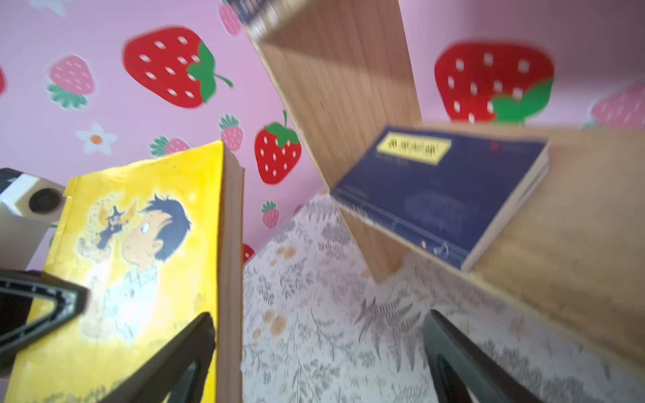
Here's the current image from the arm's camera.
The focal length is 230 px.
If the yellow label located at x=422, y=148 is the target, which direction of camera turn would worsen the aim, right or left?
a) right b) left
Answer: b
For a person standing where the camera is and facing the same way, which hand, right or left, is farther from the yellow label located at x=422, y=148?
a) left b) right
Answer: a
